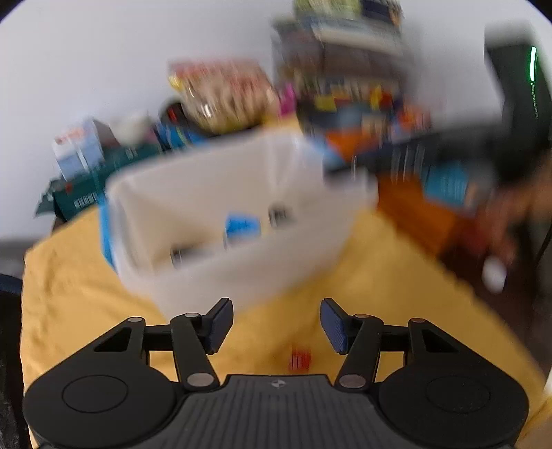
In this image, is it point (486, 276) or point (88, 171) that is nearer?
point (486, 276)

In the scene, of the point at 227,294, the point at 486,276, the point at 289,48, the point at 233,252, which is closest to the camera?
the point at 233,252

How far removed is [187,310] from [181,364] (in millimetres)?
180

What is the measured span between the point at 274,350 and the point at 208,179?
0.748ft

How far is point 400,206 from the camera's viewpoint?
40.3 centimetres

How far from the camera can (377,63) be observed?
0.472 m

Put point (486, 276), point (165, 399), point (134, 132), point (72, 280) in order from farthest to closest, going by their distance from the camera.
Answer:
point (134, 132) → point (486, 276) → point (72, 280) → point (165, 399)

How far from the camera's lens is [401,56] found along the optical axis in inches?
18.67

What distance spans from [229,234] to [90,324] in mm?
237

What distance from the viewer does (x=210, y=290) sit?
228 mm

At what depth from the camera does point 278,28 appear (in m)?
0.518

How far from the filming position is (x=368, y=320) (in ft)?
0.308

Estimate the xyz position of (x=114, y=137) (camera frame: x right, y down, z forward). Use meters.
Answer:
(-0.377, -0.248, 0.468)

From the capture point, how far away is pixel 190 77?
19.31 inches

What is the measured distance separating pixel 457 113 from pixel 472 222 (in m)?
0.290

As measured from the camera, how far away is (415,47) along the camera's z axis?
0.438m

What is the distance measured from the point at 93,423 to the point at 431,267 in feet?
1.355

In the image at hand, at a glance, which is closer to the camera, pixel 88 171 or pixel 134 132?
pixel 88 171

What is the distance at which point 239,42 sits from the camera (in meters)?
0.517

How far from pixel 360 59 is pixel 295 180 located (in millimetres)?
376

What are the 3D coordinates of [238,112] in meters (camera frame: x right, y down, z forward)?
(-0.083, -0.278, 0.487)

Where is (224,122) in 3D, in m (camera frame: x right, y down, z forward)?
(-0.110, -0.254, 0.484)

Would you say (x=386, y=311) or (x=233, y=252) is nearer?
(x=233, y=252)
